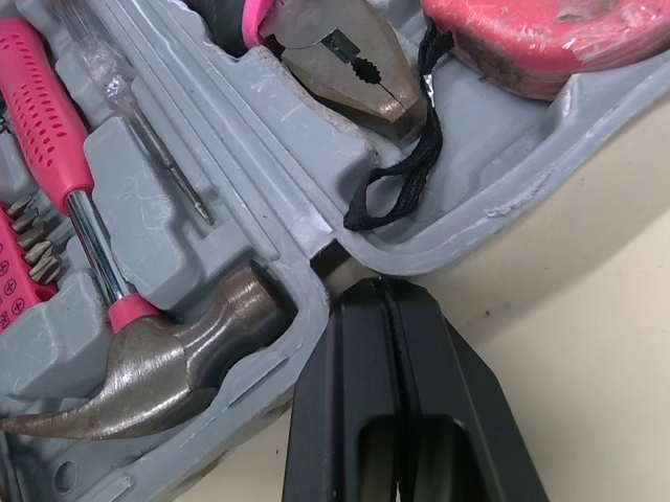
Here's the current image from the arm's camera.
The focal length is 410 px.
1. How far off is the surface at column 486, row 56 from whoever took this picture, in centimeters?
It's 9.5 centimeters away.
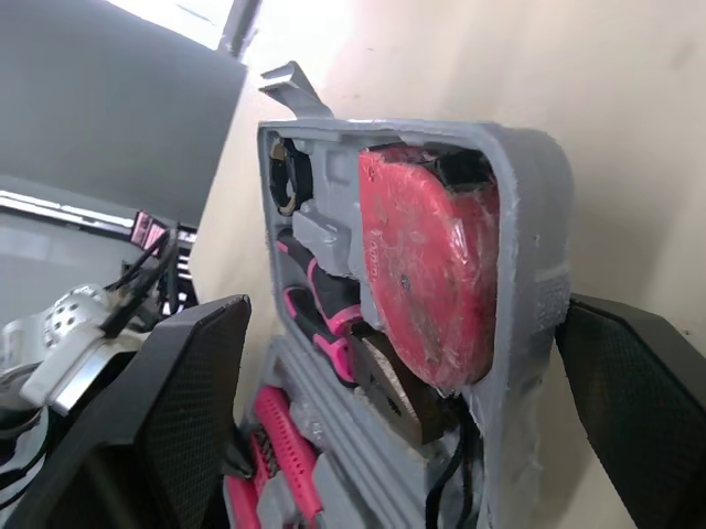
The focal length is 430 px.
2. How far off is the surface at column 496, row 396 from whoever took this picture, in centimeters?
It's 8.9 centimeters away.
